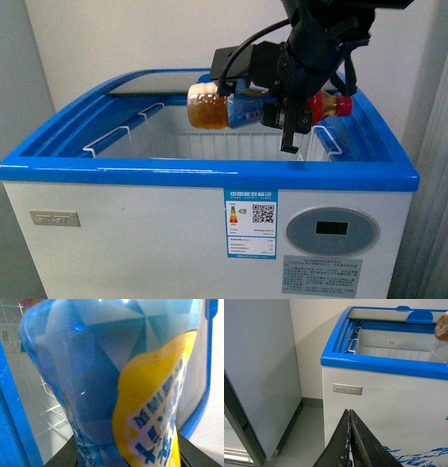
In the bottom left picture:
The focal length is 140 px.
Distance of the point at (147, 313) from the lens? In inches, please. approx. 3.3 inches
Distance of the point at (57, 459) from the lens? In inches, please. approx. 2.4 inches
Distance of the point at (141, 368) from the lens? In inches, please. approx. 2.5 inches
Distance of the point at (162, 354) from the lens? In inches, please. approx. 3.1 inches
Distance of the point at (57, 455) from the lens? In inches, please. approx. 2.5 inches
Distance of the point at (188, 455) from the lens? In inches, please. approx. 2.5 inches
